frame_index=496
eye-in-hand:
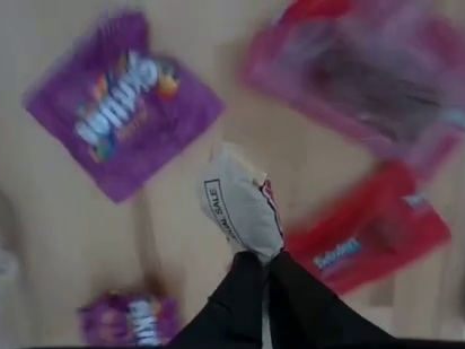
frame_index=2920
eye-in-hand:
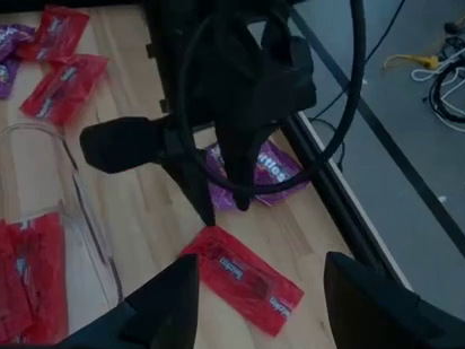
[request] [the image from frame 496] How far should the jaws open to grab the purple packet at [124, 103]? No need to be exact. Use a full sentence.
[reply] The real-world width of the purple packet at [124, 103] is close to 7cm.
